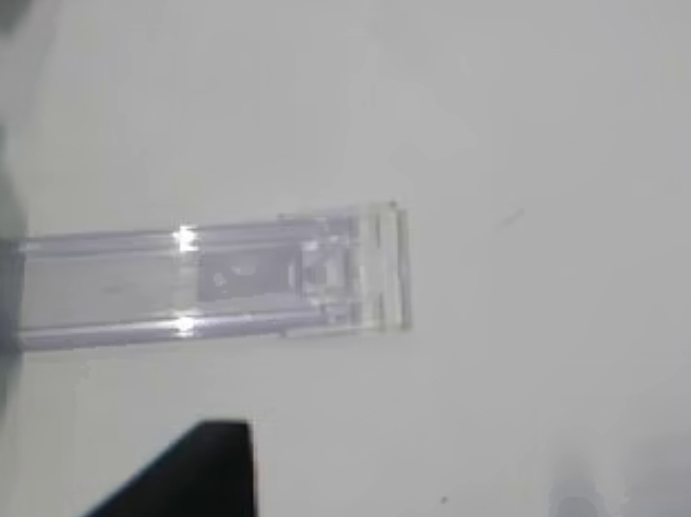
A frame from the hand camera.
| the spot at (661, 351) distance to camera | 31.0 centimetres |
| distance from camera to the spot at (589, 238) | 32.3 centimetres |
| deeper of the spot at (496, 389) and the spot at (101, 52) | The spot at (101, 52) |
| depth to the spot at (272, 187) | 33.9 centimetres |
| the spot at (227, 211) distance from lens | 33.8 centimetres |
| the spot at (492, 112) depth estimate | 34.0 centimetres |
